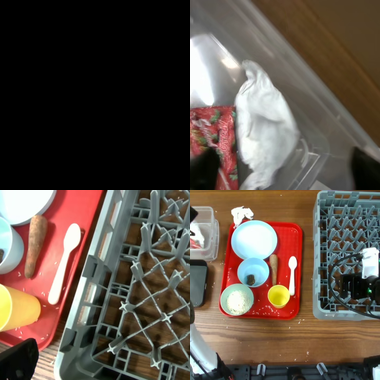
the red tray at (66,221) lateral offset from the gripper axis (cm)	11 to the left
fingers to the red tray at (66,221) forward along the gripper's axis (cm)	30
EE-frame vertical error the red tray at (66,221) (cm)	4 up
